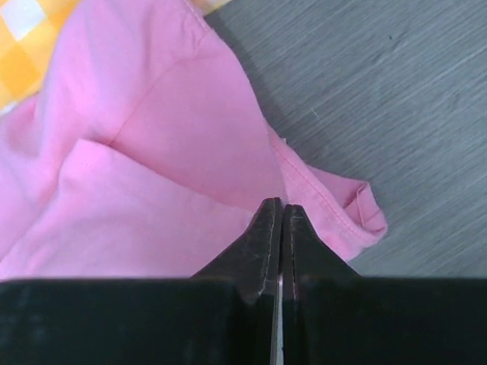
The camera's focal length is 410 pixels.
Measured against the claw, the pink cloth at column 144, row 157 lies left.
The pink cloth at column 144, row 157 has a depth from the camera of 246 millimeters.
